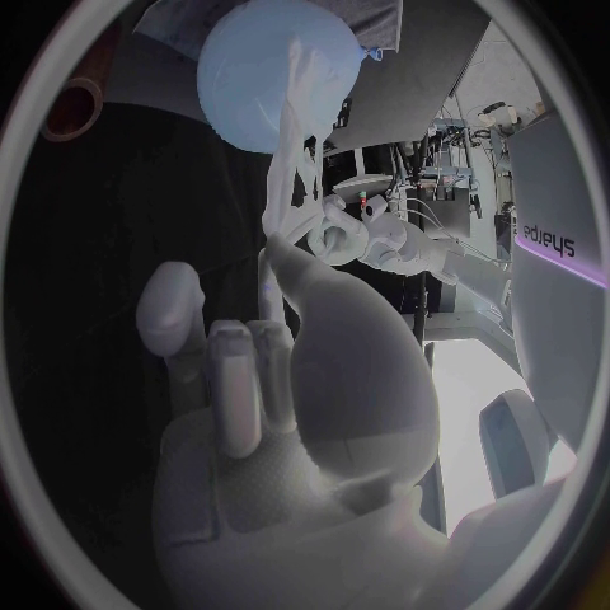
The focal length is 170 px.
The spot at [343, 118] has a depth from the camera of 0.33 m.
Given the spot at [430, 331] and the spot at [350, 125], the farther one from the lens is the spot at [430, 331].
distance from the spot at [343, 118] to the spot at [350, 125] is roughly 0.07 m
